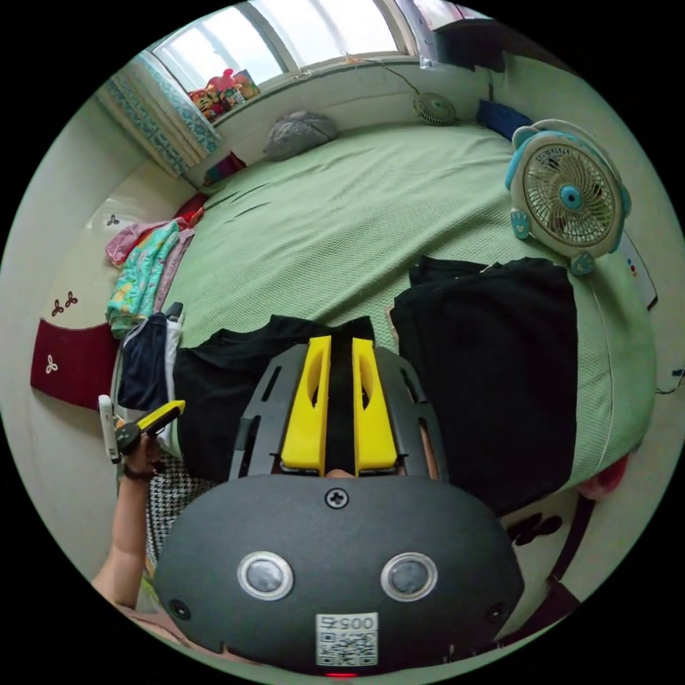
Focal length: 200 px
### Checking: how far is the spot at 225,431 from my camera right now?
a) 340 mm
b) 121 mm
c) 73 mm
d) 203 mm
a

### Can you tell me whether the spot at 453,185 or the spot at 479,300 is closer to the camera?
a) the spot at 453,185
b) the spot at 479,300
b

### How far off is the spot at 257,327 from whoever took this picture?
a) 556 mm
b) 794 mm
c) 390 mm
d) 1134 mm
c

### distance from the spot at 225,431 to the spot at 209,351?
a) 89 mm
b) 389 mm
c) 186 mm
c

